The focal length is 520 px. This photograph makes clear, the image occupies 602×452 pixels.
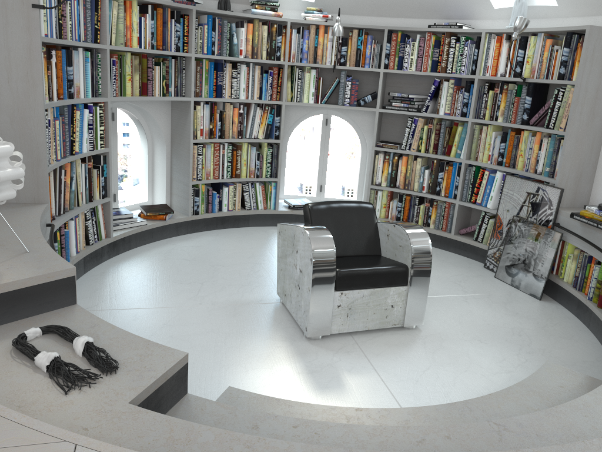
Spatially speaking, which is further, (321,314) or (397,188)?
(397,188)

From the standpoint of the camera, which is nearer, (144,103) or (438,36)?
(144,103)

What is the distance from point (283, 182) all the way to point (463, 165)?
6.53ft

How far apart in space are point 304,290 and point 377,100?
2599 millimetres

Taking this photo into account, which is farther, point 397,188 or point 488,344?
point 397,188

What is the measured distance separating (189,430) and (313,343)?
1.65 metres

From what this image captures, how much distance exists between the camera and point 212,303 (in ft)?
11.7

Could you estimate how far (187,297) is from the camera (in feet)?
11.9

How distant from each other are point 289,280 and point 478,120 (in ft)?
7.98

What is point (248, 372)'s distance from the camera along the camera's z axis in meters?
2.79

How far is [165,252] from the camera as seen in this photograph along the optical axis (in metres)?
4.46

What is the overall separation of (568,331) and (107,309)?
3090 mm

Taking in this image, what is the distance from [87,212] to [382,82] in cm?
296

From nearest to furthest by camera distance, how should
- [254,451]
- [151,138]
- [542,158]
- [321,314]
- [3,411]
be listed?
[3,411], [254,451], [321,314], [542,158], [151,138]

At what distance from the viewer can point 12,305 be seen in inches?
81.9

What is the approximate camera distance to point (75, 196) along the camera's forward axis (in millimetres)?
3777

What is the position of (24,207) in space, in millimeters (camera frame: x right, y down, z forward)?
(-1615, -17, 3043)

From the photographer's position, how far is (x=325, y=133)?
5705 mm

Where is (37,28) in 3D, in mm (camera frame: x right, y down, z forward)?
(-1469, -1012, 2904)

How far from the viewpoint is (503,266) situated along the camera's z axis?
4.40m

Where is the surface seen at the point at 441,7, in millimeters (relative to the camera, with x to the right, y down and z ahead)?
(1329, -1908, 4919)

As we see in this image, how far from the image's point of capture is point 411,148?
5162mm

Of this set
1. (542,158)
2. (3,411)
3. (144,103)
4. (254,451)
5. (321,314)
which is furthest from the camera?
(144,103)
